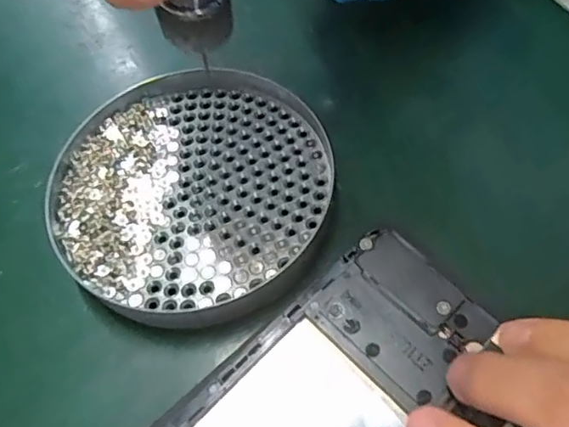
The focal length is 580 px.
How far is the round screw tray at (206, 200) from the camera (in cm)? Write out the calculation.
Endpoints: (45, 198), (333, 198)
Real span ≈ 12.3 cm
Span in the image = 333 - 45 = 288 px
Depth = focal length × real span / span in the image = 580 × 12.3 / 288 = 24.8 cm
